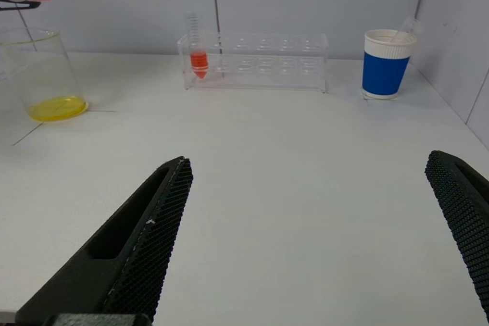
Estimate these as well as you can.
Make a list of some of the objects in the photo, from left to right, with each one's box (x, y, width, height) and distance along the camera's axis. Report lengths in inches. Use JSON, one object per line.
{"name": "plastic centrifuge tube", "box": [185, 12, 23, 67], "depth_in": 19.8}
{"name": "blue paper cup", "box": [362, 30, 55, 70], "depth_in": 18.2}

